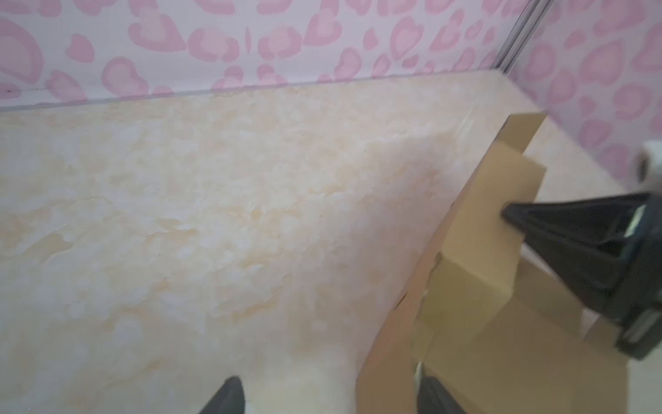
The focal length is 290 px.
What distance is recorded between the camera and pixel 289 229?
1.179 feet

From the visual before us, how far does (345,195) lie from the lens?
1.333 feet

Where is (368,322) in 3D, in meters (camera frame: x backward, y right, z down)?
(-0.309, 0.041, 0.117)

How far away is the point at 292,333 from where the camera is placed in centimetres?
28.9

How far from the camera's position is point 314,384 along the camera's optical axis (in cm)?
26.6

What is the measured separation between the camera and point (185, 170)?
15.19 inches

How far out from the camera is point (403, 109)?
1.801 feet

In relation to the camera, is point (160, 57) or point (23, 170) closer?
point (23, 170)

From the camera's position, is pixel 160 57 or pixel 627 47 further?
pixel 627 47

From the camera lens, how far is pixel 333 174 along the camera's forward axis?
0.426 meters

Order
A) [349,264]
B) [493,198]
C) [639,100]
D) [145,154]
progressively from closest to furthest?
[493,198], [349,264], [145,154], [639,100]

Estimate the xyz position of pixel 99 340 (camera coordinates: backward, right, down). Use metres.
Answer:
(-0.258, -0.212, 0.115)

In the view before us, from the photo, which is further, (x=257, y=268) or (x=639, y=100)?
(x=639, y=100)

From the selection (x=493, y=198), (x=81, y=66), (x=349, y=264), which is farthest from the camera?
(x=81, y=66)

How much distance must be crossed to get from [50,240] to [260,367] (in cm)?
25.7

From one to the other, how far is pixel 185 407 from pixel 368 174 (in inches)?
13.28

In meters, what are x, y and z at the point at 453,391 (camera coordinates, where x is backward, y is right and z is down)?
(-0.274, 0.120, 0.168)

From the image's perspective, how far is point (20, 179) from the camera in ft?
1.116

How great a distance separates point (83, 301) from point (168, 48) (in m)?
0.351

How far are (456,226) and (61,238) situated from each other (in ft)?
1.278

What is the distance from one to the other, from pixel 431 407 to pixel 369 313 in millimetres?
242

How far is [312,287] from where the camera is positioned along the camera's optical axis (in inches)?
12.64

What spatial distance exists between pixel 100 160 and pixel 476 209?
0.434 metres
